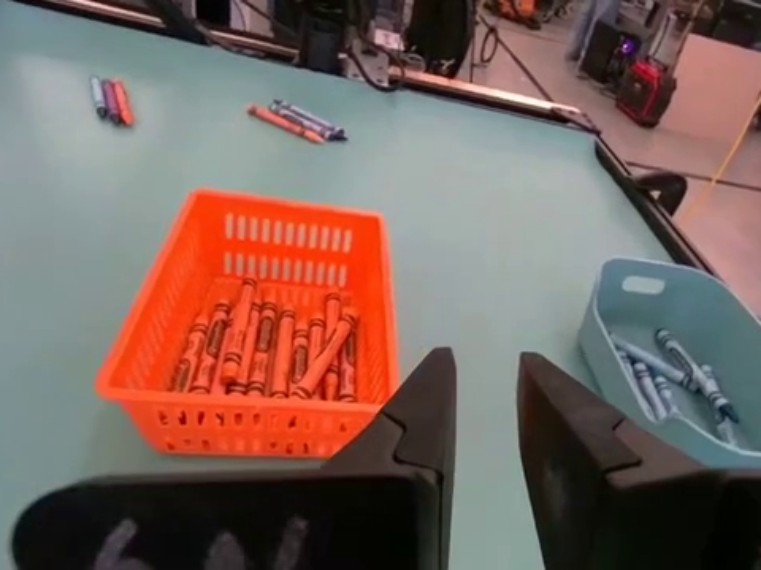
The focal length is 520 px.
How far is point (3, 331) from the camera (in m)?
0.26
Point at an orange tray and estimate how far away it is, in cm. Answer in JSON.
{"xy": [252, 317], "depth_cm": 28.9}
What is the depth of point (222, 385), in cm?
25.1
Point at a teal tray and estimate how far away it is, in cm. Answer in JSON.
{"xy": [706, 380], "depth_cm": 33.4}
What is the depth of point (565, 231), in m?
0.48
